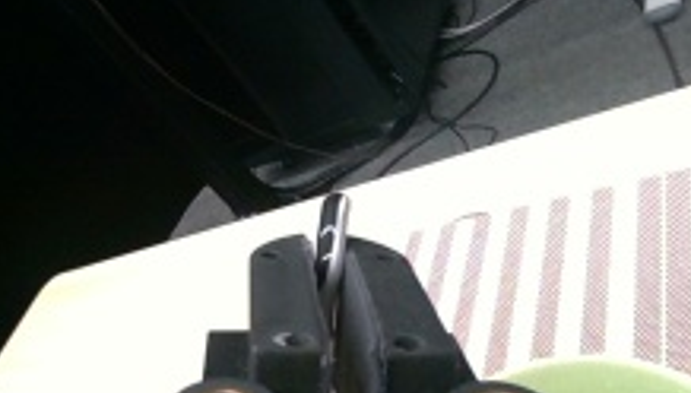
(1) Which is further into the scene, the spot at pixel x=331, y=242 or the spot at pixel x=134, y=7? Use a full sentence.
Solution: Between the spot at pixel x=331, y=242 and the spot at pixel x=134, y=7, the object deeper in the scene is the spot at pixel x=134, y=7.
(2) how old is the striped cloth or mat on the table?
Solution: can't tell from the photo
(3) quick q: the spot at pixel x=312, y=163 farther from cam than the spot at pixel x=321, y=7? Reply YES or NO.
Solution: YES
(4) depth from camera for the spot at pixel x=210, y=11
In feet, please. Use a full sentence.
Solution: The spot at pixel x=210, y=11 is at a depth of 5.2 feet.
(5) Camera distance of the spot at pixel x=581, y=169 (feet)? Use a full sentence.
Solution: The spot at pixel x=581, y=169 sits 1.3 feet from the camera.
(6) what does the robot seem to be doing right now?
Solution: holding a shiny metal object over a table
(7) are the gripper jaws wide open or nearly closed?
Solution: nearly closed
